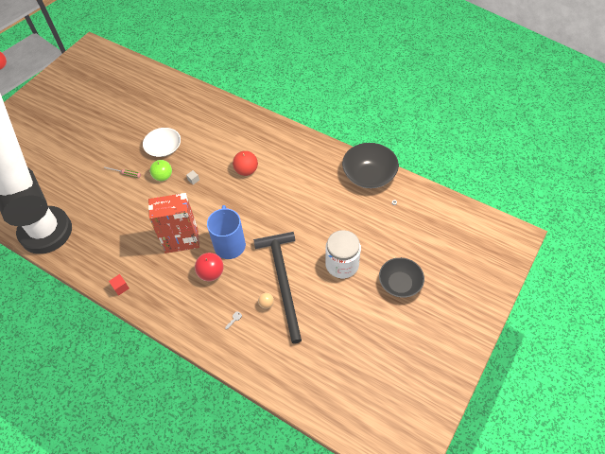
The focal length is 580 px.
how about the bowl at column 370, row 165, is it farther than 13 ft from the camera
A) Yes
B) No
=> B
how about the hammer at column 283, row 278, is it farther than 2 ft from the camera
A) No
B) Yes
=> B
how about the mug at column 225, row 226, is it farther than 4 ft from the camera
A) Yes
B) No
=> A
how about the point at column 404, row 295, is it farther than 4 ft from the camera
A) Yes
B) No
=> A
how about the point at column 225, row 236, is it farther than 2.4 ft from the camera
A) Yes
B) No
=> A
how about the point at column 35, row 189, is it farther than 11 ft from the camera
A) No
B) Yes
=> A
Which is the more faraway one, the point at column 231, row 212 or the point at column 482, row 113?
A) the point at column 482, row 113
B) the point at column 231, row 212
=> A
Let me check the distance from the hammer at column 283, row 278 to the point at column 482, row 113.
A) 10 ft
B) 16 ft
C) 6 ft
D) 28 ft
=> C
